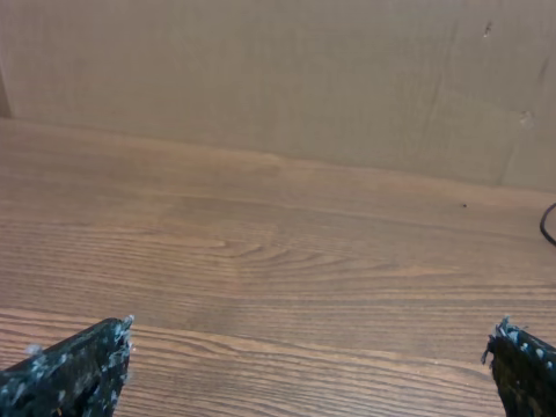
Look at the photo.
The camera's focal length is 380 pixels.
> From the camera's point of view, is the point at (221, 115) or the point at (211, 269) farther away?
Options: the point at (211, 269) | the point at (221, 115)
the point at (221, 115)
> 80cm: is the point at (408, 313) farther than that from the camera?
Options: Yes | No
No
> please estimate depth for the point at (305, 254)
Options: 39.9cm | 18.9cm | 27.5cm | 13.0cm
39.9cm
